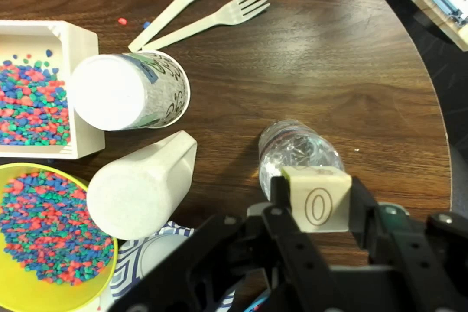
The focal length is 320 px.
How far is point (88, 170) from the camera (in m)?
0.396
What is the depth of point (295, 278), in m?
0.083
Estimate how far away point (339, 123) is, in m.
0.382
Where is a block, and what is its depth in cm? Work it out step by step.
Location: (320, 205)
Opposite edges: (316, 166), (316, 232)
Size in pixels = 232 - 166 = 66 px
Actual size ~ 3.5 cm
Depth = focal length * actual size / size in pixels = 320 * 3.5 / 66 = 17.0 cm
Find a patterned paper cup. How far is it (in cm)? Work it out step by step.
Location: (161, 92)
Opposite edges: (127, 53), (131, 129)
Size in pixels = sqrt((131 - 127)**2 + (129 - 53)**2) = 76 px
Actual size ~ 6.5 cm
Depth = focal length * actual size / size in pixels = 320 * 6.5 / 76 = 27.4 cm
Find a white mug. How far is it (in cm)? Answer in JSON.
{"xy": [128, 197], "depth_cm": 29.1}
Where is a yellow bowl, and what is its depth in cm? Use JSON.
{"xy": [43, 290], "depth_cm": 38.0}
